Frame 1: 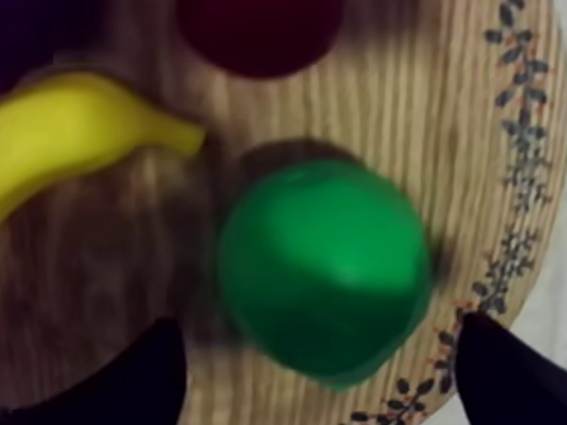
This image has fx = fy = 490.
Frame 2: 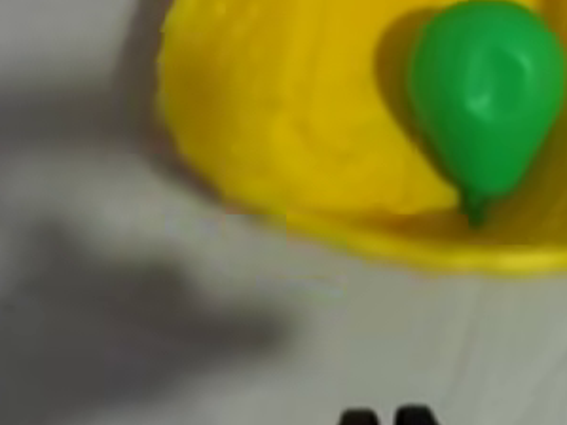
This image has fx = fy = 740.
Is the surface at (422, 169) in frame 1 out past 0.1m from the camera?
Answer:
Yes.
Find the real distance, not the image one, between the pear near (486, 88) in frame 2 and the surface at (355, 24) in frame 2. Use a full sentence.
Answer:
Taking depth into account, the pear near (486, 88) in frame 2 and the surface at (355, 24) in frame 2 are 0.082m apart.
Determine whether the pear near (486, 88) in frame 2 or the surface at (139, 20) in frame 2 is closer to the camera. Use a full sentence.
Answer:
Between the pear near (486, 88) in frame 2 and the surface at (139, 20) in frame 2, the one closer to the camera is the pear near (486, 88) in frame 2.
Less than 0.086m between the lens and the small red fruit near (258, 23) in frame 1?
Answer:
No.
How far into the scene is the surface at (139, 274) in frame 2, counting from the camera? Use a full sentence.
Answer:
The surface at (139, 274) in frame 2 sits 0.332m from the camera.
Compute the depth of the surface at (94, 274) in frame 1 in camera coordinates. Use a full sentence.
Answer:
The surface at (94, 274) in frame 1 appears at a camera distance of 0.188m.
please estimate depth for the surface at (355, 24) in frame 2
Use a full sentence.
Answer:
Relative to the camera, the surface at (355, 24) in frame 2 sits at a depth of 0.347m.
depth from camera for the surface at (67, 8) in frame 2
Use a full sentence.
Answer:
Measured from the camera, the surface at (67, 8) in frame 2 is 0.352m away.
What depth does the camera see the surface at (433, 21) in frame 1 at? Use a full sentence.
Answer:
Relative to the camera, the surface at (433, 21) in frame 1 sits at a depth of 0.169m.
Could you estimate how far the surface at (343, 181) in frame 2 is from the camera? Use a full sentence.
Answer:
The range from the camera to the surface at (343, 181) in frame 2 is 0.331m.
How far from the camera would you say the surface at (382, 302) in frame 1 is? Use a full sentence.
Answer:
The surface at (382, 302) in frame 1 sits 0.133m from the camera.
